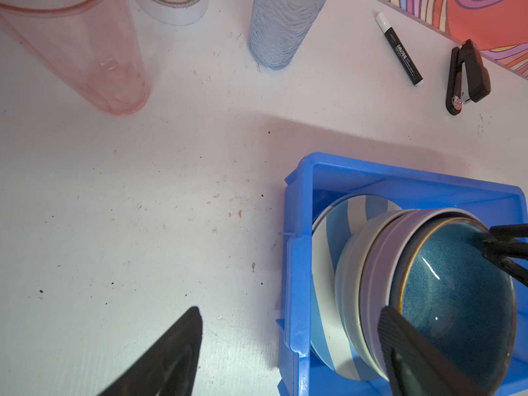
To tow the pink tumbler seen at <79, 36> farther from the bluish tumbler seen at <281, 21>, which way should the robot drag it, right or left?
left
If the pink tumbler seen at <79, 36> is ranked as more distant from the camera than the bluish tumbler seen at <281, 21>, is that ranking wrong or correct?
wrong
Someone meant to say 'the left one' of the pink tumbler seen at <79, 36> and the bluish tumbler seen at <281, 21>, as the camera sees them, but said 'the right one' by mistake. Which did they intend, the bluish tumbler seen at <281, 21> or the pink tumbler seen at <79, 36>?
the pink tumbler
